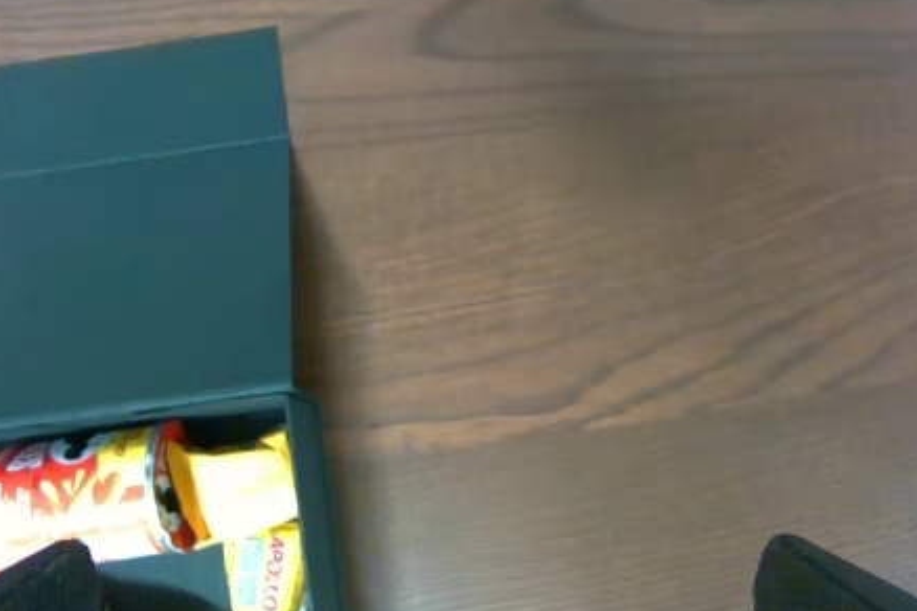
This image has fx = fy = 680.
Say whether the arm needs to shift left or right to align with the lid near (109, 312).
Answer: left
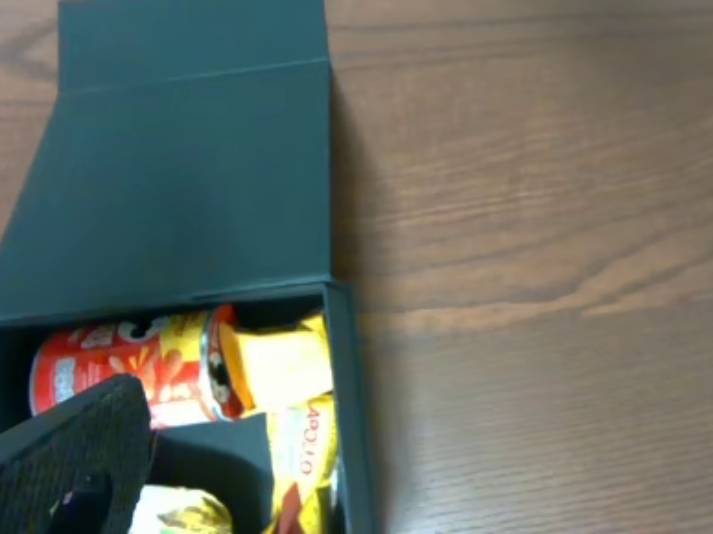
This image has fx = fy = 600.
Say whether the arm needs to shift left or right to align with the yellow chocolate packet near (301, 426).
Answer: left
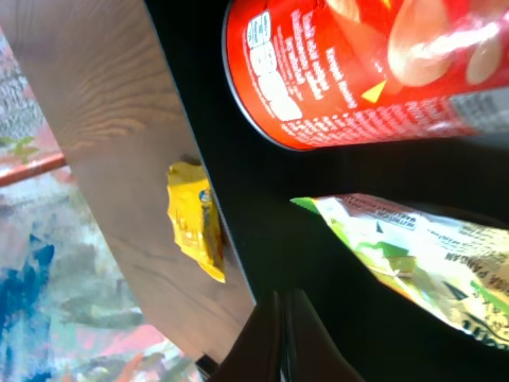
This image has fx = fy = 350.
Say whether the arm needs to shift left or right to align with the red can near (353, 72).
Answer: right
